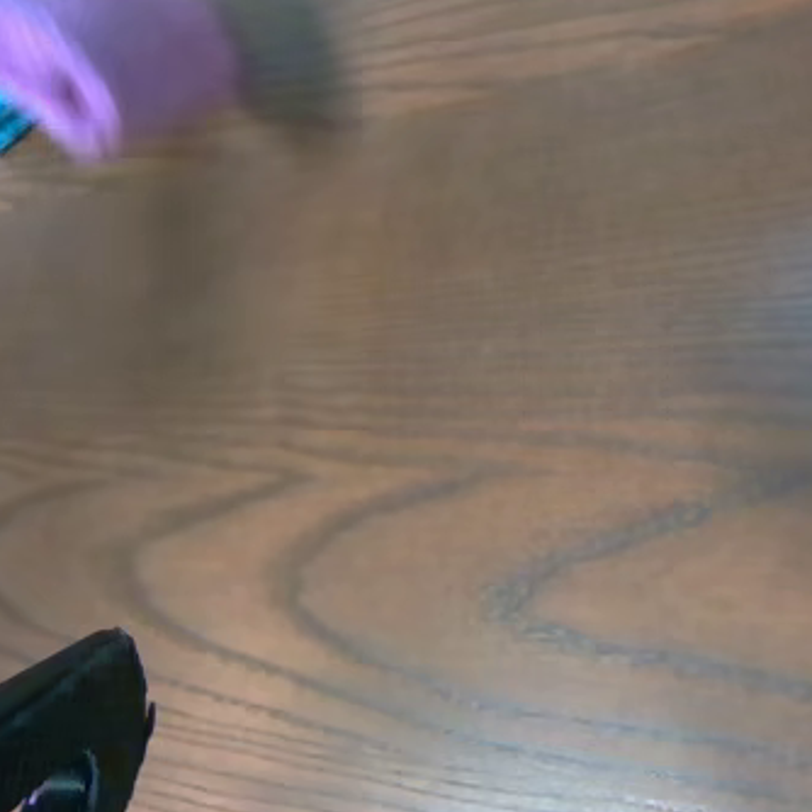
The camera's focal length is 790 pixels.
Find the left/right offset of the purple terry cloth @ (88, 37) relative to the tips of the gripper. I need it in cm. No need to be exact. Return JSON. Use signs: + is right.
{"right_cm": -16}
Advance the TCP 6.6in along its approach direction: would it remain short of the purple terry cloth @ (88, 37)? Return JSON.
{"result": true}
